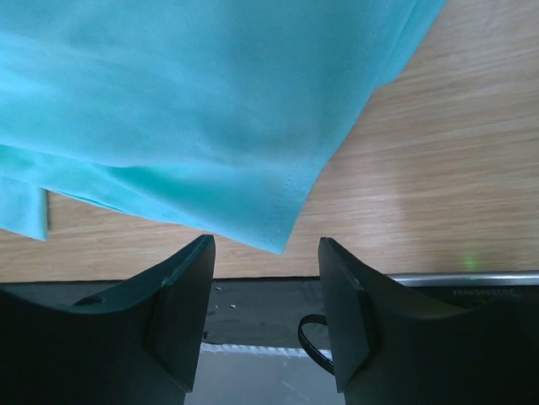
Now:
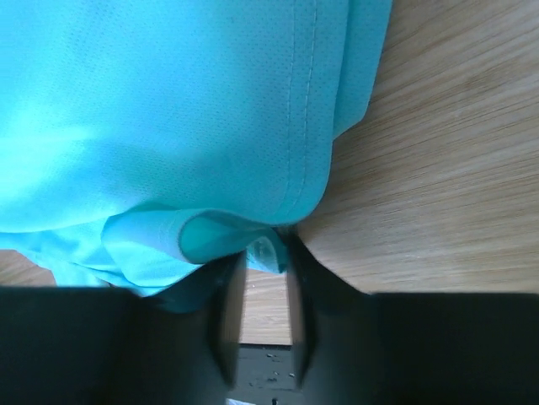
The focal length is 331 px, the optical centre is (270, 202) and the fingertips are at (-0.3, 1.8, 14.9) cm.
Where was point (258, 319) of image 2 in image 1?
[220, 253]
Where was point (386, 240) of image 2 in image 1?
[362, 185]
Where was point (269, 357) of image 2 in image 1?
[218, 290]
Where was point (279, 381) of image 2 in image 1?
[217, 313]
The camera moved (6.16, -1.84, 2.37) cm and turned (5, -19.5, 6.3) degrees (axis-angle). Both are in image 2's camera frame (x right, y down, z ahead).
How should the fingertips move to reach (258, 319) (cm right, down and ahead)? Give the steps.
Same point in image 1: (220, 253)
Lens distortion: small
Corrected for the turn = (220, 253) rotated by (-5, 19.5, -6.3) degrees = (342, 283)
Disparity in x = 342 − 258 = 84 px
Pixels from centre = 342 − 270 = 72 px
Depth = (focal length × move right − pixels from centre × move ahead) ÷ disparity = (331 × 6.16 − 72 × 2.37) ÷ 84 = (2038.96 − 170.64) ÷ 84 = 1868.32 ÷ 84 = 22.2 cm
Right of the camera = (x − centre x) × depth ÷ focal length = (258 − 270) × 22.2 ÷ 331 = -0.8 cm
Down from the camera = (y − centre y) × depth ÷ focal length = (319 − 202) × 22.2 ÷ 331 = 7.8 cm
From the fingertips = (right, down, depth) − fingertips = (-0.8, 7.8, 22.2) − (-0.3, 1.8, 14.9) = (-0.5, 6.0, 7.3) cm
Would closing now pinch that exact spot? no
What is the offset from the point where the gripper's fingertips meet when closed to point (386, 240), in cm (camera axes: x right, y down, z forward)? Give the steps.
Same point in image 1: (362, 185)
Lens distortion: small
Corrected for the turn = (362, 185) rotated by (-5, 19.5, -6.3) degrees = (500, 195)
Disparity in x = 500 − 386 = 114 px
Pixels from centre = 500 − 270 = 230 px
Depth = (focal length × move right − pixels from centre × move ahead) ÷ disparity = (331 × 6.16 − 230 × 2.37) ÷ 114 = (2038.96 − 545.1) ÷ 114 = 1493.86 ÷ 114 = 13.1 cm
Right of the camera = (x − centre x) × depth ÷ focal length = (386 − 270) × 13.1 ÷ 331 = 4.6 cm
Down from the camera = (y − centre y) × depth ÷ focal length = (240 − 202) × 13.1 ÷ 331 = 1.5 cm
From the fingertips = (right, down, depth) − fingertips = (4.6, 1.5, 13.1) − (-0.3, 1.8, 14.9) = (4.9, -0.3, -1.8) cm
Would closing now pinch that exact spot? maybe
